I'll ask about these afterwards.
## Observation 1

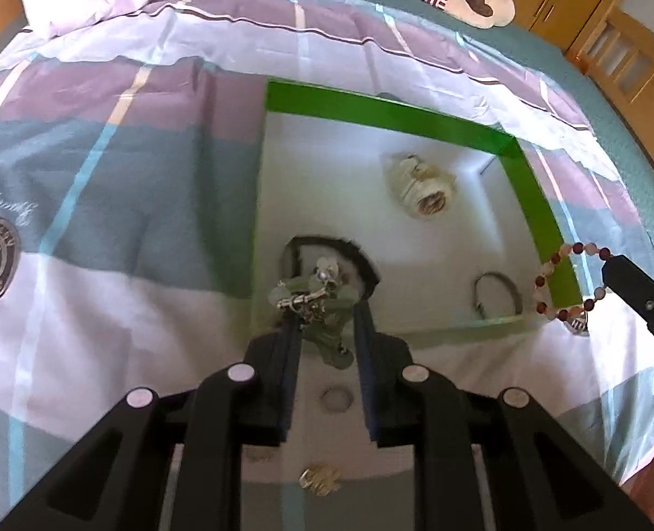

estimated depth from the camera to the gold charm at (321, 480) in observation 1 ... 19.3 centimeters
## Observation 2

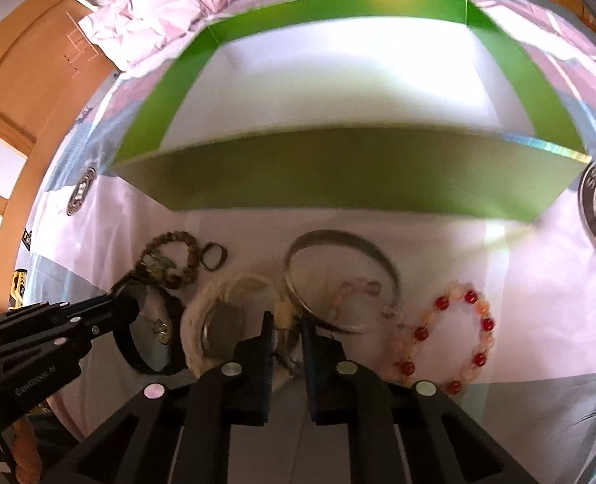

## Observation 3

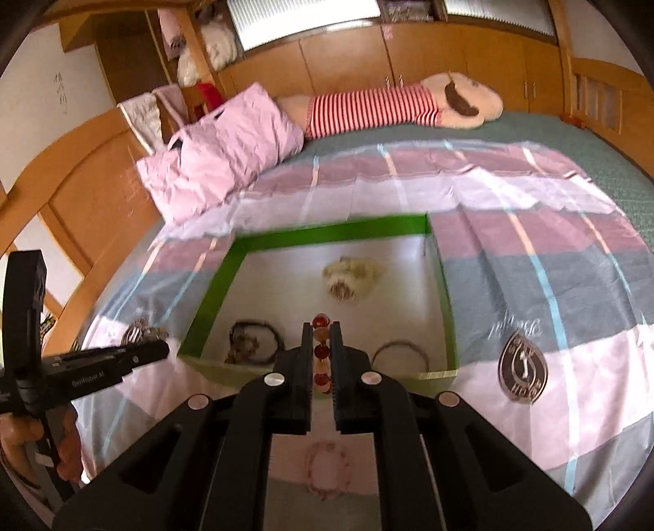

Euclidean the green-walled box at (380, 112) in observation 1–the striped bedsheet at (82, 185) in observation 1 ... 28.3 centimeters
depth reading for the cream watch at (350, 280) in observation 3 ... 29.7 centimeters
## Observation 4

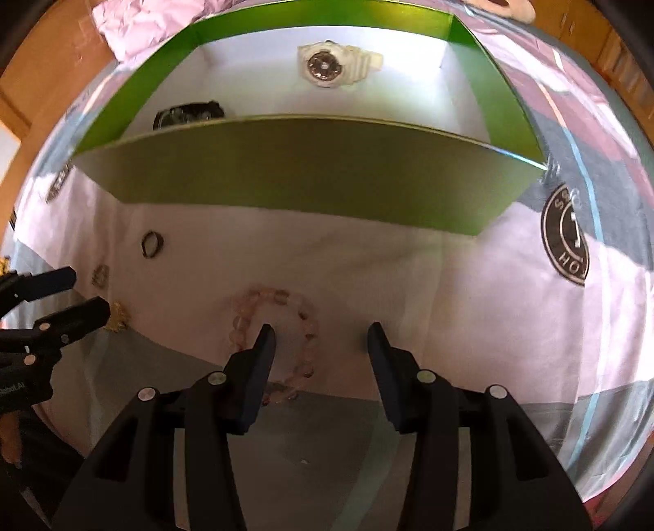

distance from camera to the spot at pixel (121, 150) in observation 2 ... 14.4 centimeters
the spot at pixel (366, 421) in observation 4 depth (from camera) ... 11.0 centimeters
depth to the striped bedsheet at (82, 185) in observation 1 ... 23.2 centimeters
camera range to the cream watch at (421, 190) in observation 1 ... 28.6 centimeters
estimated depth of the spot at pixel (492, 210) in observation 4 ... 10.1 centimeters
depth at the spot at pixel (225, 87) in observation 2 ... 24.6 centimeters
